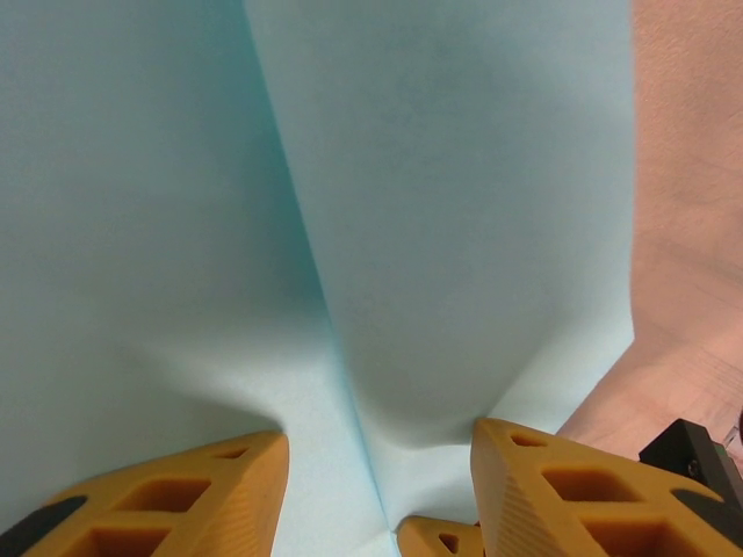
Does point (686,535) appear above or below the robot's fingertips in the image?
Below.
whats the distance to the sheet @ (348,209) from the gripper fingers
0.049 m.
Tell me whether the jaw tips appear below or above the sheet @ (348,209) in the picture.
Below.
